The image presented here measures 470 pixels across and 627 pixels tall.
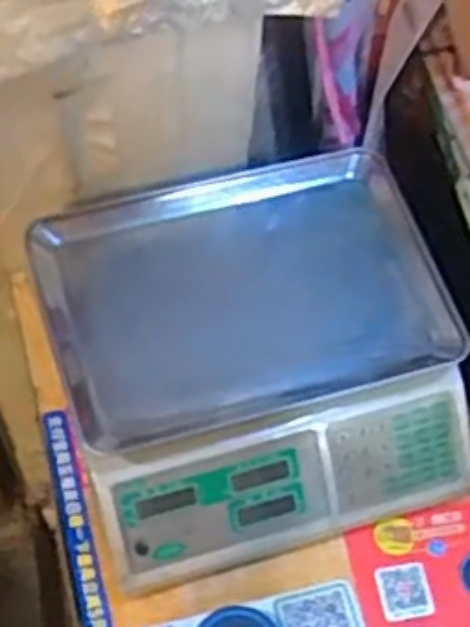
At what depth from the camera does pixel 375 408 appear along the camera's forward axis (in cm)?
93.7

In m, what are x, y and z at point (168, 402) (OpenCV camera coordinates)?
(-0.063, 0.086, 1.053)

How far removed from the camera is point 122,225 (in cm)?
97.4

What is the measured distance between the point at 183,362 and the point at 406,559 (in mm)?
275

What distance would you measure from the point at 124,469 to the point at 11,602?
720 mm

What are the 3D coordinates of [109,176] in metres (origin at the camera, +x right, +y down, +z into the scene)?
(-0.118, -0.129, 1.049)

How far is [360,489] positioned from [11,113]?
0.437 meters

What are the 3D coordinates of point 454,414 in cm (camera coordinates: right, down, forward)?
(19.4, 8.9, 96.7)

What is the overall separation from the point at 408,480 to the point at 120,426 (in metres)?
0.279

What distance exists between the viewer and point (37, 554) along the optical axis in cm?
156.5

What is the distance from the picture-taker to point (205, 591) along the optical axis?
94.1cm

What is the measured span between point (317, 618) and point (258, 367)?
246 millimetres

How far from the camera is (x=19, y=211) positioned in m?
1.035

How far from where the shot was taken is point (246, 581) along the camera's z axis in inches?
37.52

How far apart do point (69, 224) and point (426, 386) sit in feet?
1.112

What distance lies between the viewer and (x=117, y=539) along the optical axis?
91.4cm

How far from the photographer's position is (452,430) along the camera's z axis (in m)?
0.973

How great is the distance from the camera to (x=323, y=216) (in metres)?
1.012
